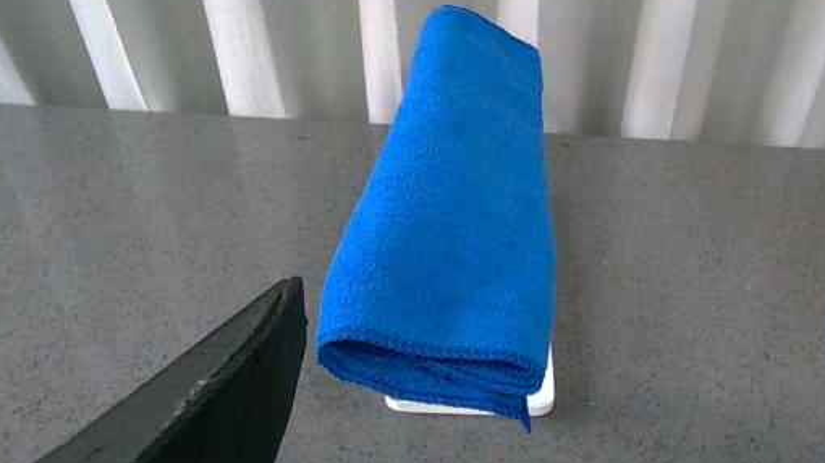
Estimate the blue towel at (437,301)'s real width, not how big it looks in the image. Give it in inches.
About 4.0 in.

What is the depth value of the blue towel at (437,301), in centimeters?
About 29.0 cm.

